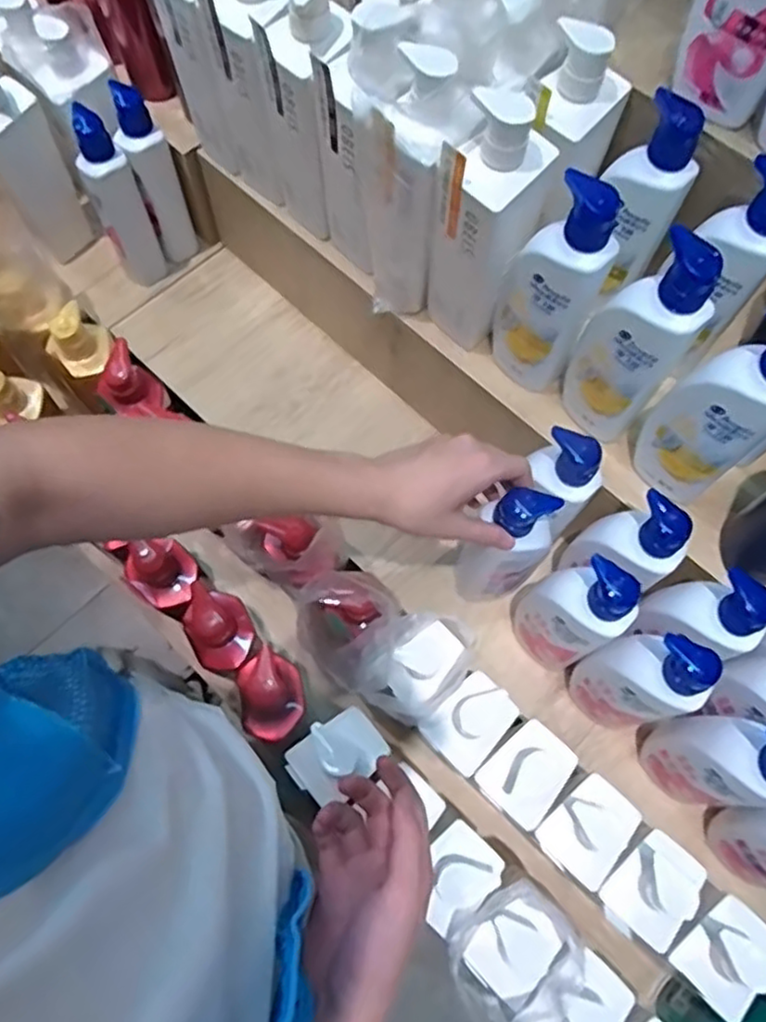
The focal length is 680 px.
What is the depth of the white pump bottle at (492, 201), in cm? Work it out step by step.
Endpoints: (522, 91), (445, 334)
Actual span ≈ 22.7 cm
Span in pixels = √((522 − 445)² + (334 − 91)²) = 255 px
Depth = focal length × actual span ÷ span in pixels = 680 × 22.7 ÷ 255 = 60.5 cm
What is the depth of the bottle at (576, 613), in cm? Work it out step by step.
Endpoints: (520, 644), (632, 576)
Actual span ≈ 12.3 cm
Span in pixels = √((632 − 520)² + (644 − 576)²) = 131 px
Depth = focal length × actual span ÷ span in pixels = 680 × 12.3 ÷ 131 = 63.8 cm
